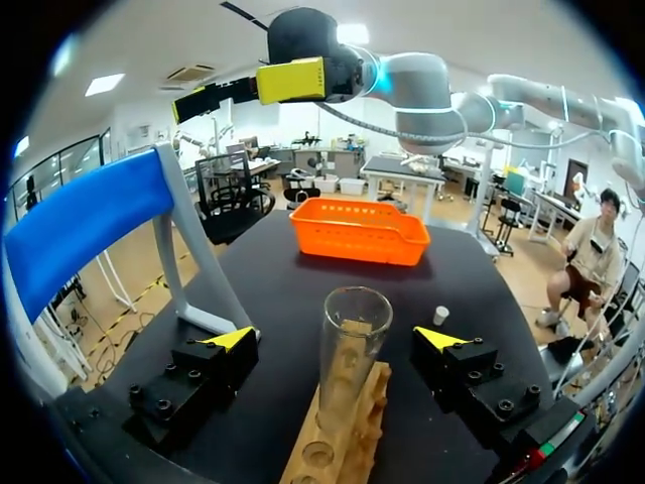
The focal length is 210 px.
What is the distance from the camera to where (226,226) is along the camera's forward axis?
1.34 metres

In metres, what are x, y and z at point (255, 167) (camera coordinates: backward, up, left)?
(-1.847, 0.802, 0.733)

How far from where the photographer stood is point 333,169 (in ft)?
12.16

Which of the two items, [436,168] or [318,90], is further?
[436,168]

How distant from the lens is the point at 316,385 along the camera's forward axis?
0.731 ft

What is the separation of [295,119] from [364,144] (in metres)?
2.14

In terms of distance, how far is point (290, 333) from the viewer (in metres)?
0.29

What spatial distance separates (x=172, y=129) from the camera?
3.16m

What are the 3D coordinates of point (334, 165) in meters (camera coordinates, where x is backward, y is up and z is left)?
(-3.618, 1.535, -0.038)

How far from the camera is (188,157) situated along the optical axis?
350.7 cm

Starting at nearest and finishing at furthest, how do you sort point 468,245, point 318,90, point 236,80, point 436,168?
point 318,90 → point 236,80 → point 468,245 → point 436,168

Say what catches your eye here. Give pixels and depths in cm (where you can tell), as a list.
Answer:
- small white stopper [441, 314]: 28.8 cm
- wooden rack [337, 444]
- orange basket [361, 231]: 40.7 cm
- clear glass test tube [352, 348]

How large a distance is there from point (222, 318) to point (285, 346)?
12.4cm

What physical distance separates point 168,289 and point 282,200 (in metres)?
2.26

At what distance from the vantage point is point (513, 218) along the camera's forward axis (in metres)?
1.85

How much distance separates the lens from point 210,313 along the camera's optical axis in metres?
0.31

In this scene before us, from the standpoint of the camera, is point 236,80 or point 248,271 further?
point 248,271

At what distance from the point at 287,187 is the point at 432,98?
393.6cm
